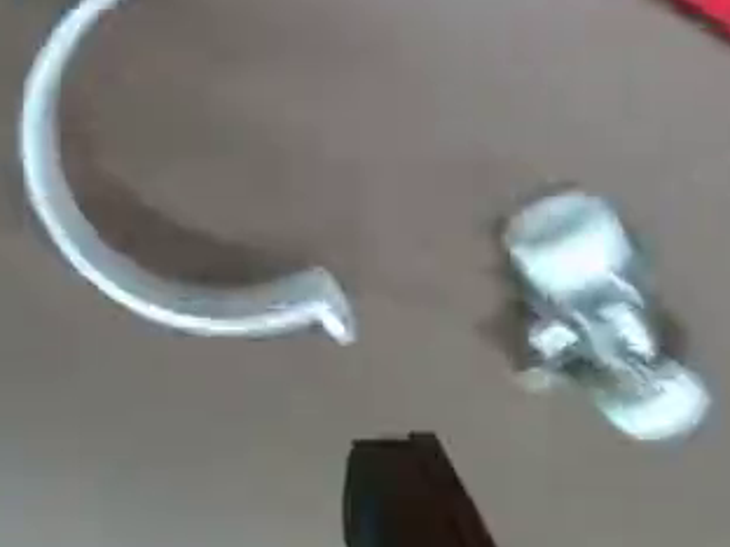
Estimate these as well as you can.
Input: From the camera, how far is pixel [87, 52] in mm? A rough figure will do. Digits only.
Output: 355
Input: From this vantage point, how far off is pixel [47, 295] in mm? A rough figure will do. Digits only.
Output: 407
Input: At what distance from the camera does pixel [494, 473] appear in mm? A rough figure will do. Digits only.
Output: 465
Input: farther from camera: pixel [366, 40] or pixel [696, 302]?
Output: pixel [696, 302]
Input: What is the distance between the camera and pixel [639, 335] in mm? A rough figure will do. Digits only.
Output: 382
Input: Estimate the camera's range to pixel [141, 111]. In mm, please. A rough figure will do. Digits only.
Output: 368
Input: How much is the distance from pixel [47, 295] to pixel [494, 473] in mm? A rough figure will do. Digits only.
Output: 230
